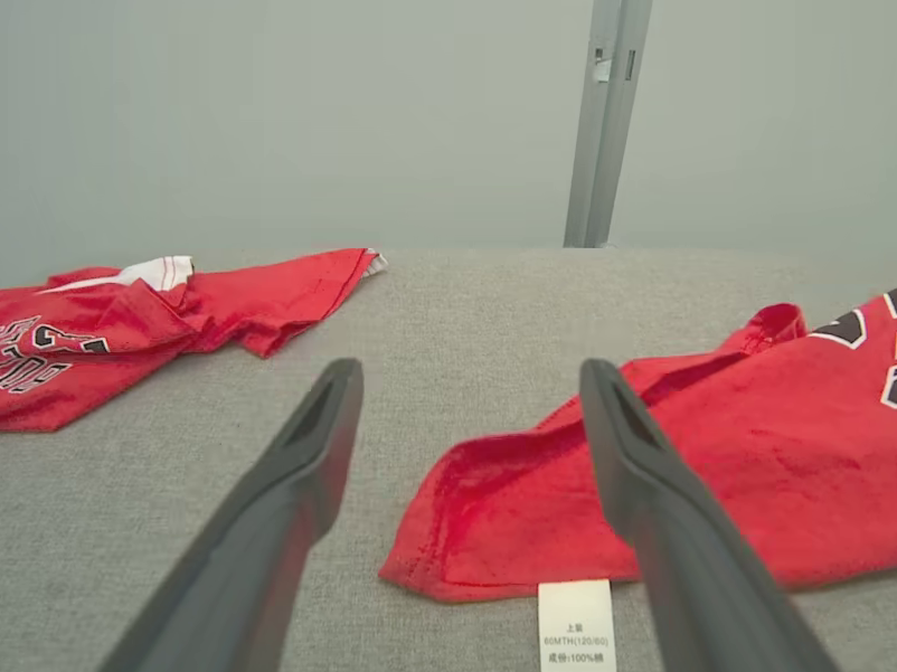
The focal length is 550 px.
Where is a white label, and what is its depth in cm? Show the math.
Pixel: (575, 603)
Edge pixels: (539, 634), (613, 629)
Size in the image = √((613 - 539)² + (634 - 629)²) = 74 px
True size ≈ 2.6 cm
Distance = focal length × true size / size in the image = 550 × 2.6 / 74 = 19.3 cm
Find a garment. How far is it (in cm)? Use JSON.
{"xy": [9, 357], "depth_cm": 27.1}
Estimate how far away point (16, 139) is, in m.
0.696
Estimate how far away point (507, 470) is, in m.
0.219
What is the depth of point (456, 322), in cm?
35.0
